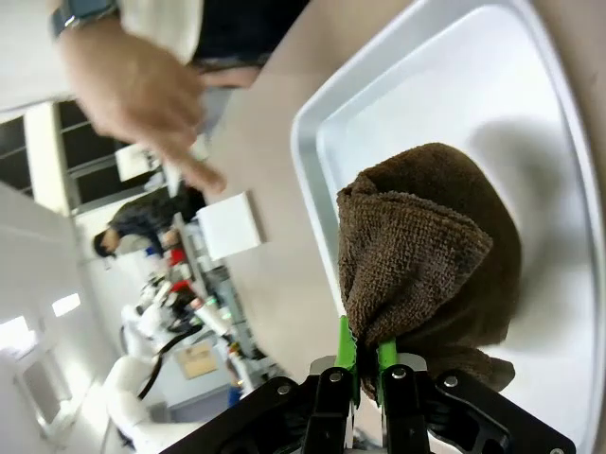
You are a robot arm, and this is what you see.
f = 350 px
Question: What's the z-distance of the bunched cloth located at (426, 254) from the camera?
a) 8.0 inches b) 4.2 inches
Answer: b

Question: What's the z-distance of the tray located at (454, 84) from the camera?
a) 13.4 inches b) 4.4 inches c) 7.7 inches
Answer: c

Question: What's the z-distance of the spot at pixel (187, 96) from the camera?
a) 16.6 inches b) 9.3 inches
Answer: b

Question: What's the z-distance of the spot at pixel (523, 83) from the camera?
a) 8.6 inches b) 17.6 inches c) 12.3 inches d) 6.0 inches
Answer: d

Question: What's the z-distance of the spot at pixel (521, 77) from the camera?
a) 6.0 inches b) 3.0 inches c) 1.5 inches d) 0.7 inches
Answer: a

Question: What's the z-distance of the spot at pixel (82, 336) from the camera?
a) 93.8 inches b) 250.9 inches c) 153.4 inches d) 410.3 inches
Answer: c

